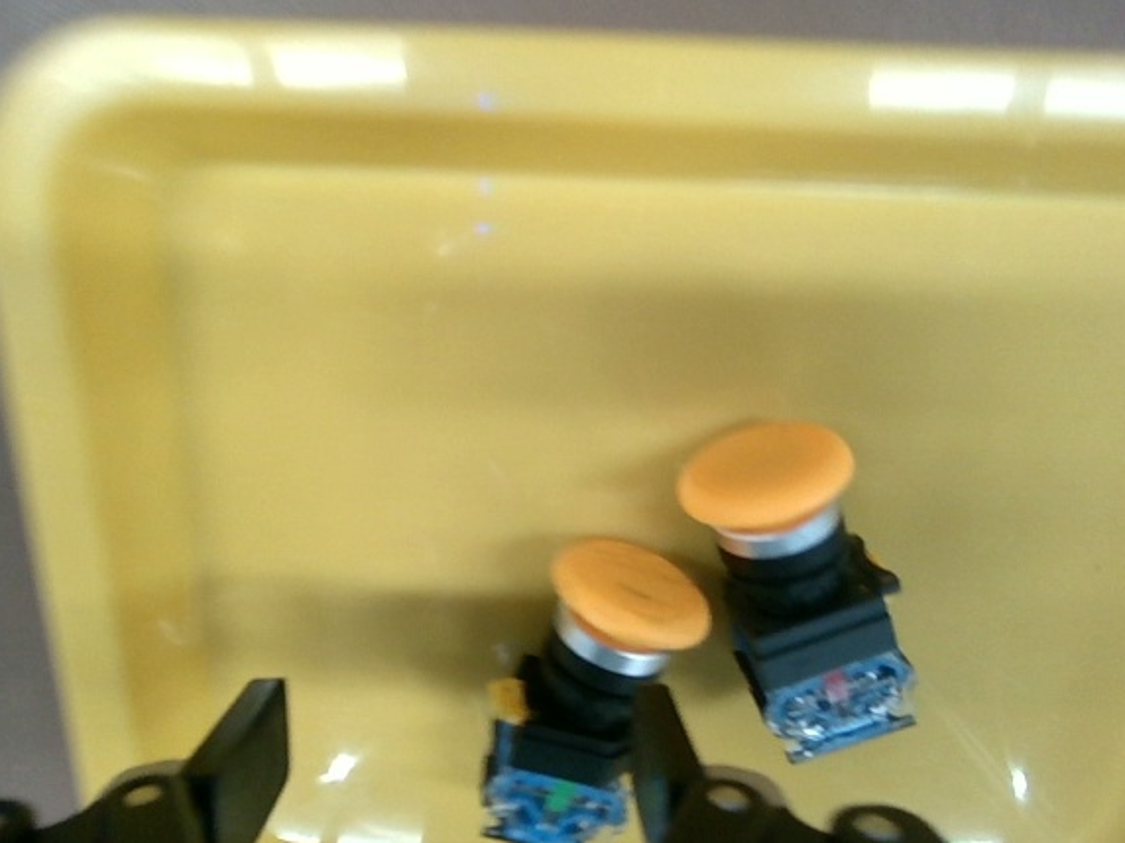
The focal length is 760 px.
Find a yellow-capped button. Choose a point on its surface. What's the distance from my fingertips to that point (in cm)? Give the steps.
Where the fingertips would meet: pixel (466, 716), depth ≈ 16.4 cm
Yellow-capped button: pixel (762, 476), depth ≈ 16.9 cm
Ahead = object depth - fingertip depth = 16.9 - 16.4 = 0.5 cm
Right of the fingertips ≈ 6.5 cm
Down from the fingertips ≈ -5.1 cm
Straight-line distance = √(ahead² + right² + down²) = √(0.5² + 6.5² + (-5.1)²) = 8.3 cm
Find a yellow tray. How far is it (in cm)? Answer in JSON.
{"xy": [374, 313], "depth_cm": 18.1}
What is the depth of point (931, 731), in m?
0.220
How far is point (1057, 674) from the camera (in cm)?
21.4
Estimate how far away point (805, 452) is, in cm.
17.0
